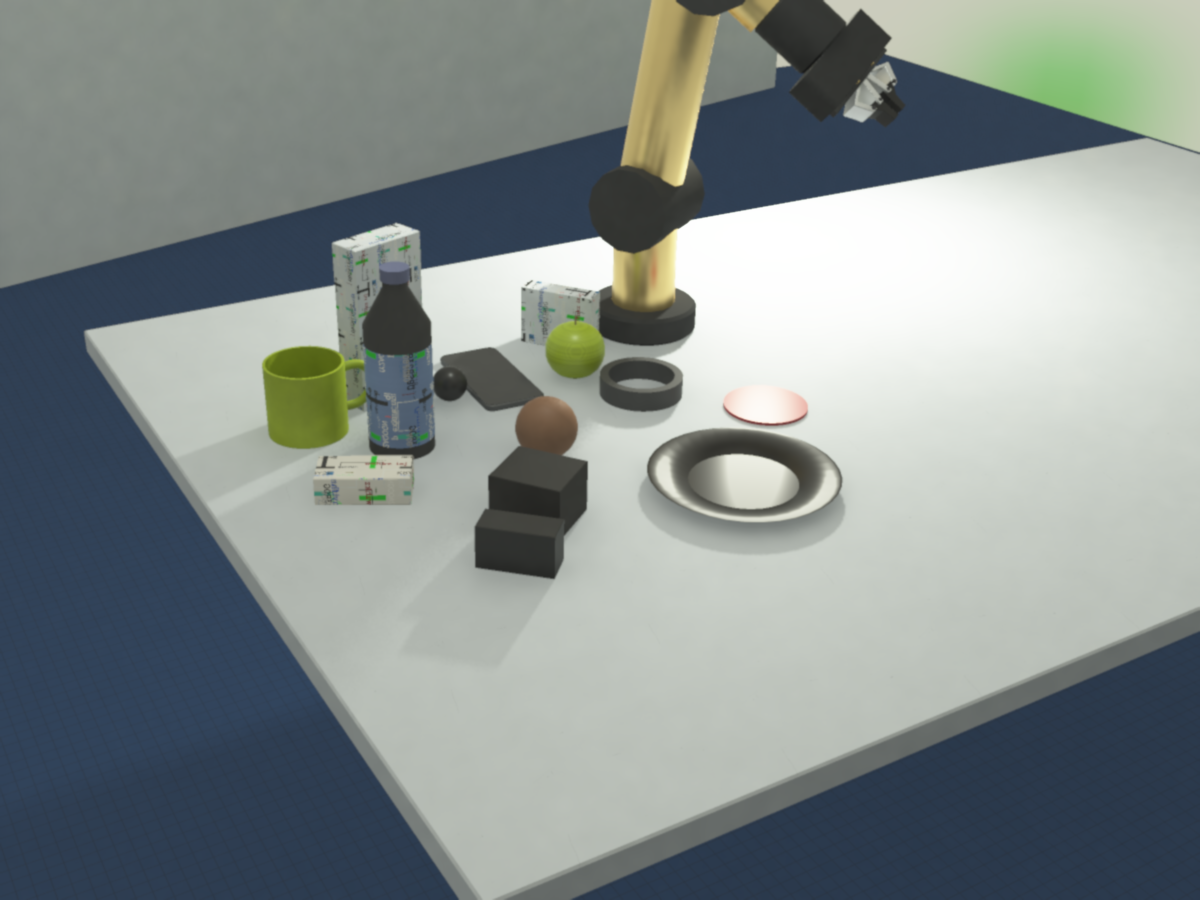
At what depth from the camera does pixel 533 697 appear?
115.0cm

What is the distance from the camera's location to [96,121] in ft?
14.39

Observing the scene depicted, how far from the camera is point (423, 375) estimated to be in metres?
1.46

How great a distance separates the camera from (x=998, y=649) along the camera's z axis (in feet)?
4.01

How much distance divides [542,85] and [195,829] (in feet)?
12.99

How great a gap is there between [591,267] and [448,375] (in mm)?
467

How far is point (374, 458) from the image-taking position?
1.43m

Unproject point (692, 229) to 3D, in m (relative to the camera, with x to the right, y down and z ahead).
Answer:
(0.139, -0.331, 2.151)

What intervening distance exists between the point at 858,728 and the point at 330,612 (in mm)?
460

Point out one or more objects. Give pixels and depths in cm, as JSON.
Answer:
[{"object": "mug", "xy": [308, 400], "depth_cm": 148.5}]

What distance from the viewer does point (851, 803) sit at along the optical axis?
242.5 centimetres

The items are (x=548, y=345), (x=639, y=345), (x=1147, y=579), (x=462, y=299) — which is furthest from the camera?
(x=462, y=299)

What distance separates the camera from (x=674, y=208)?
1699 mm

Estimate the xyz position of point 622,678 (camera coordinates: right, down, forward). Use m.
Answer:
(0.018, 0.187, 1.174)

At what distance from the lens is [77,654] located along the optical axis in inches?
107.86

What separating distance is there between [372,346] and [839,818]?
1348mm

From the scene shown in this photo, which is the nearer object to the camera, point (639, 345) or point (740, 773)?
point (740, 773)

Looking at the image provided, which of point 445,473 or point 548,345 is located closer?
point 445,473
